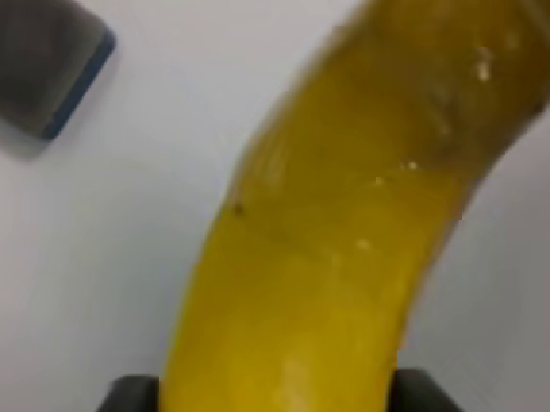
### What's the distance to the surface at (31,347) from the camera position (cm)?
32.7

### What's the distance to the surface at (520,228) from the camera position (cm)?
31.2

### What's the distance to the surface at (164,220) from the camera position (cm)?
32.8

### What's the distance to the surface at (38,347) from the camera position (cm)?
32.7

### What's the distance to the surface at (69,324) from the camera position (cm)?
32.6

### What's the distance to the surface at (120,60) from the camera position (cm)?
33.9

